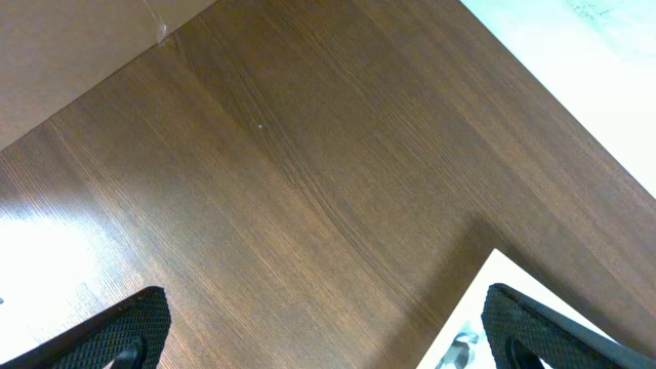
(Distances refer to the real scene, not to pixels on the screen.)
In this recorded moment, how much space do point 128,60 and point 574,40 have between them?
65.1 cm

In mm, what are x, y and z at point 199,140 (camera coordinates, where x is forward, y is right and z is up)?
(486, -191, 65)

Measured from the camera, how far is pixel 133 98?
1.605 ft

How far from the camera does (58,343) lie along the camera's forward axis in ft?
0.204

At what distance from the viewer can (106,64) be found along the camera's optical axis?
1.536 ft

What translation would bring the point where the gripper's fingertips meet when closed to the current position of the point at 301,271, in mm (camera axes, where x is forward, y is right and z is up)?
(370, -38, -86)

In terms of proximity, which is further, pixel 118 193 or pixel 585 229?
pixel 585 229

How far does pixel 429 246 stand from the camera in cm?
48.6

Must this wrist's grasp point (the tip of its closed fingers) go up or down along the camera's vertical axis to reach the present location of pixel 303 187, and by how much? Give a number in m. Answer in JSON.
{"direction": "up", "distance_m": 0.031}

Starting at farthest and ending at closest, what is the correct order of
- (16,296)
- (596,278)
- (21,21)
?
(596,278) > (16,296) > (21,21)

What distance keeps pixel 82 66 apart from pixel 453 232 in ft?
1.862

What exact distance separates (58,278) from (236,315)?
0.240m

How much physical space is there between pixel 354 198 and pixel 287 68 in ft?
0.746

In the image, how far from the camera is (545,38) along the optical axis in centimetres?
49.5

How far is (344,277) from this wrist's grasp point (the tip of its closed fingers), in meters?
0.385

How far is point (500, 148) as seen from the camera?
20.61 inches

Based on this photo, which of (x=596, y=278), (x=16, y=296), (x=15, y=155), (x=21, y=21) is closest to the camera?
(x=21, y=21)

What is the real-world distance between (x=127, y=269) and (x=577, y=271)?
65.2 cm

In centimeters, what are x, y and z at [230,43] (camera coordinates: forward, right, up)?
(51.7, -15.5, 22.2)

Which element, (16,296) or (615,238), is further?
(615,238)

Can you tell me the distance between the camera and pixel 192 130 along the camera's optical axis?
48.8 centimetres

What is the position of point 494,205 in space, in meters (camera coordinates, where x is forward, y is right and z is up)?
(0.506, 0.252, -0.031)

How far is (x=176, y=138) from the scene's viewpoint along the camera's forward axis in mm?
484

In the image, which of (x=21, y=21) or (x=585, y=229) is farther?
(x=585, y=229)

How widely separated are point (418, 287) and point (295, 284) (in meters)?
0.175

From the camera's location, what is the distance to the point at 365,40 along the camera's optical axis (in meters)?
0.537

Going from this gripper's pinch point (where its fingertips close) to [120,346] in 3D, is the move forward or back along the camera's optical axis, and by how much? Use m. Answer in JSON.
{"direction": "back", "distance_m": 0.021}
